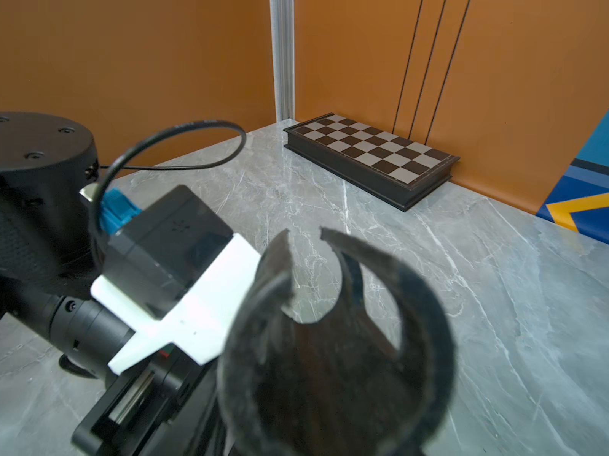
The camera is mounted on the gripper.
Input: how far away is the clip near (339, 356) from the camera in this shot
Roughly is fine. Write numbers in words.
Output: seventy-one millimetres
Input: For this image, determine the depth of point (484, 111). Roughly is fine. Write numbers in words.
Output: four hundred thirty-eight millimetres
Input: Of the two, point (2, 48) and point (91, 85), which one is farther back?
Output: point (91, 85)
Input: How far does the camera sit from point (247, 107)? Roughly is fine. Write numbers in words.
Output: six hundred seventy-five millimetres
